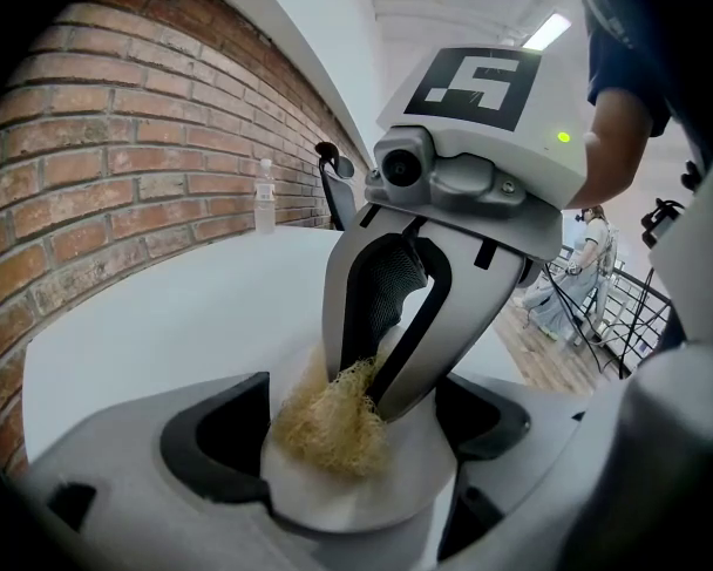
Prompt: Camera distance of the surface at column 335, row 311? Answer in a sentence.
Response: The camera depth at the surface at column 335, row 311 is 11 cm.

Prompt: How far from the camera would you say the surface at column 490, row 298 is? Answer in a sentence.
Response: Measured from the camera, the surface at column 490, row 298 is 8 cm away.

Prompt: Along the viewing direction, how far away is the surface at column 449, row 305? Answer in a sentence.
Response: The distance between the camera and the surface at column 449, row 305 comes out to 9 cm.

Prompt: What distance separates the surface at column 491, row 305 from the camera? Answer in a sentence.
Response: From where the picture was taken, the surface at column 491, row 305 is about 8 cm away.

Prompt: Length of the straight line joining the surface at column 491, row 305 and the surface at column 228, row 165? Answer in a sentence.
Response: The direct distance between the surface at column 491, row 305 and the surface at column 228, row 165 works out to 62 cm.

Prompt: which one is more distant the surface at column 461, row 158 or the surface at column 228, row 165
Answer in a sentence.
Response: Of the surface at column 461, row 158 and the surface at column 228, row 165, the one farther from the camera is the surface at column 228, row 165.

